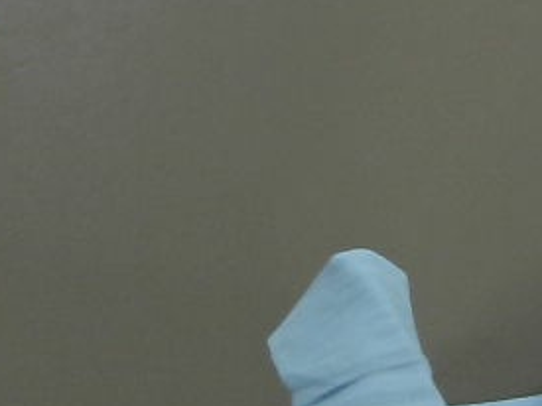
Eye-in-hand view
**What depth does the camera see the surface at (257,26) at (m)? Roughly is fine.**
0.41 m

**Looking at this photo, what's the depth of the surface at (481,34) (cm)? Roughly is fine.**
39 cm

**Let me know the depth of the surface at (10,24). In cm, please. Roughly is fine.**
44 cm

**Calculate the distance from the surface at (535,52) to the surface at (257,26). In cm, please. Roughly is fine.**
12 cm

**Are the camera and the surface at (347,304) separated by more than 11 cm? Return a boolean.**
True

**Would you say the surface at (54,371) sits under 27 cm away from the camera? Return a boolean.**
False

